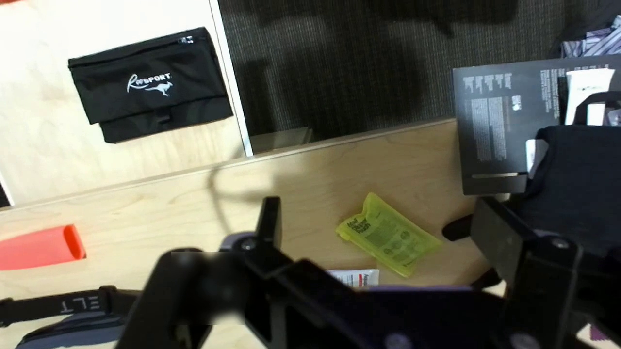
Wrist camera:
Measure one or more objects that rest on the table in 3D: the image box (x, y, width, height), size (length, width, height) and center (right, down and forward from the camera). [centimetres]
1. yellow plastic packet: [336, 193, 105, 84], [9.4, 5.8, 2.1], [8.3, 6.6, 38.3] cm

